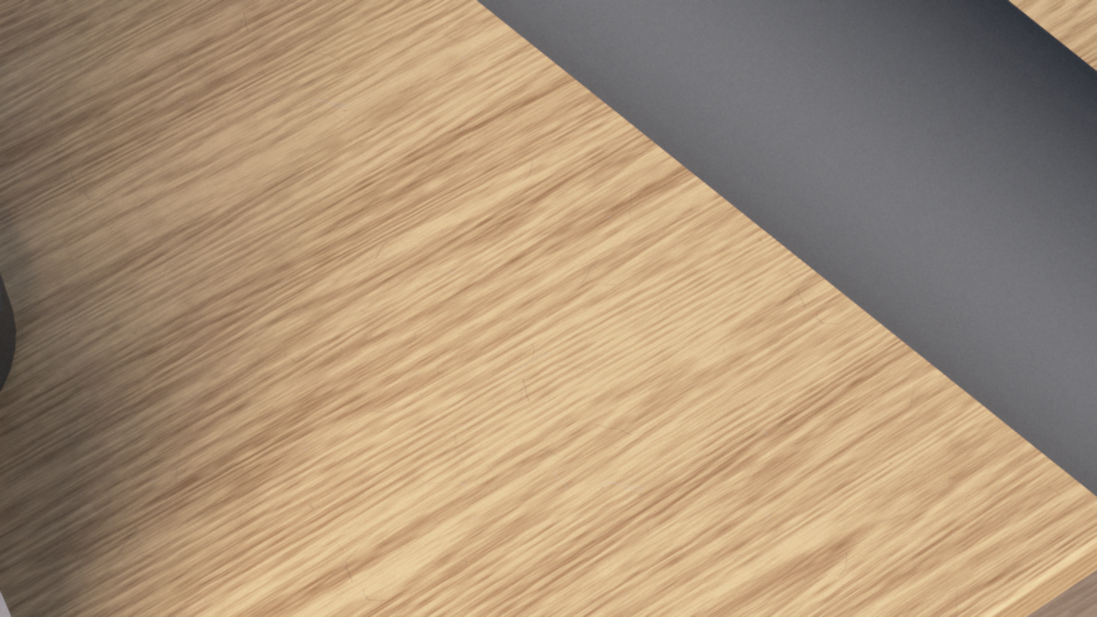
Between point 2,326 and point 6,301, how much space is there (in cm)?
1.0

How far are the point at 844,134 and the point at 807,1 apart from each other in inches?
0.80

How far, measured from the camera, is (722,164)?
1.312ft

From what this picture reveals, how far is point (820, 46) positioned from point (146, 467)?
505 millimetres

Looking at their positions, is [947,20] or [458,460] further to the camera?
[458,460]

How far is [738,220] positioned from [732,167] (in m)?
0.504

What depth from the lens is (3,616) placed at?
749mm

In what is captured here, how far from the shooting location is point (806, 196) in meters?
0.395

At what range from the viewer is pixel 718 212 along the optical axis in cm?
90.3

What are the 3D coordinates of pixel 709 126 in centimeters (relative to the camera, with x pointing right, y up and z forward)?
(2.4, 2.7, 39.6)

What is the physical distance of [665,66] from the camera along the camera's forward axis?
1.289ft

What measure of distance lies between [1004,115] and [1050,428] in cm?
4.9

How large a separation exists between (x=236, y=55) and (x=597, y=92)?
1.771ft

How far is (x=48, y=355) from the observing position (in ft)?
2.866

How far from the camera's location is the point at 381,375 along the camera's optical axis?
0.871 meters

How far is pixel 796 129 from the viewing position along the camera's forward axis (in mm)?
390

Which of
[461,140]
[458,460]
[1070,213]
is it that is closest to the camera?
[1070,213]

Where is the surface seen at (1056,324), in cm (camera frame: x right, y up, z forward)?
(7.5, -0.2, 38.9)

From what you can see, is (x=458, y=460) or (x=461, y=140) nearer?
(x=458, y=460)

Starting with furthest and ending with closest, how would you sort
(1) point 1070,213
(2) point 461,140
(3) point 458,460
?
(2) point 461,140
(3) point 458,460
(1) point 1070,213

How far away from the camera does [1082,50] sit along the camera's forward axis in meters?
0.938

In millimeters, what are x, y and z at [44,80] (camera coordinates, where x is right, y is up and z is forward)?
(-177, 80, 928)
